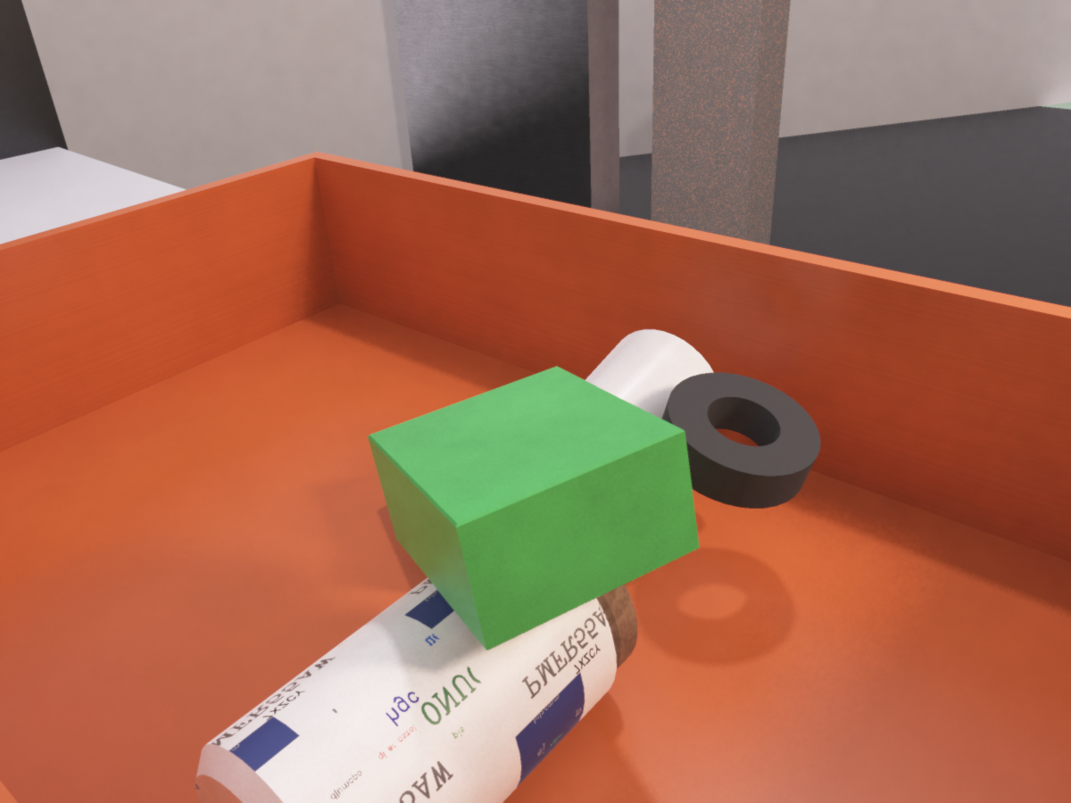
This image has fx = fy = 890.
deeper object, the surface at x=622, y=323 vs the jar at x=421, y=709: The surface at x=622, y=323.
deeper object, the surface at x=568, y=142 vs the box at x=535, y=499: The surface at x=568, y=142.
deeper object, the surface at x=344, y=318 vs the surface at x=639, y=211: The surface at x=639, y=211.
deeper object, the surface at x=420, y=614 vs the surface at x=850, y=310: The surface at x=850, y=310.
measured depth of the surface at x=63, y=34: 300.1 cm.
